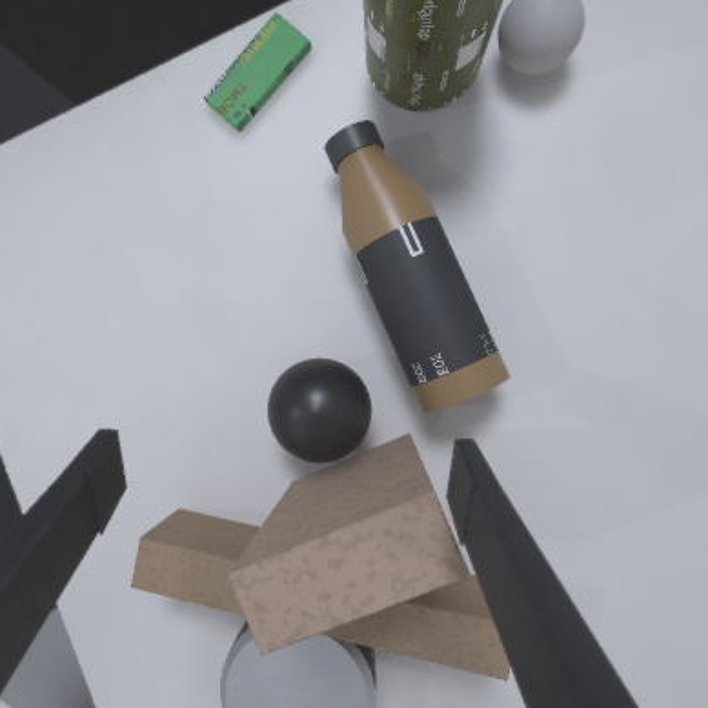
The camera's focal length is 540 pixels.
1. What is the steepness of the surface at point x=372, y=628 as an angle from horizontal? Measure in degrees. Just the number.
0
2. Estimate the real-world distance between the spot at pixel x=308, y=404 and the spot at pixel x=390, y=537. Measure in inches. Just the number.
4.0
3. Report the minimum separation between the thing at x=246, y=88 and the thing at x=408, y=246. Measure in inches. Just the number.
2.2
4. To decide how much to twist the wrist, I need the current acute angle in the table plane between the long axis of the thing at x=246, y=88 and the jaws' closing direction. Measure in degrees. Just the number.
49
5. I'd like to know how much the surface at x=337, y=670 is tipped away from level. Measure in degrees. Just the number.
0
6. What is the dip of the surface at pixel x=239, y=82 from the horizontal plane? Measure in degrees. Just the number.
0
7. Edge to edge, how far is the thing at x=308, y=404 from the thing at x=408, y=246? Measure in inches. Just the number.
0.9
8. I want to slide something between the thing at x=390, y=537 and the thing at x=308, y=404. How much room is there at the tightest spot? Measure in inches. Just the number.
0.2
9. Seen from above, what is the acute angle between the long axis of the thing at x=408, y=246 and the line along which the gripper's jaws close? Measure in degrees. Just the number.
65
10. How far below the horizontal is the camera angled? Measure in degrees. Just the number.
87
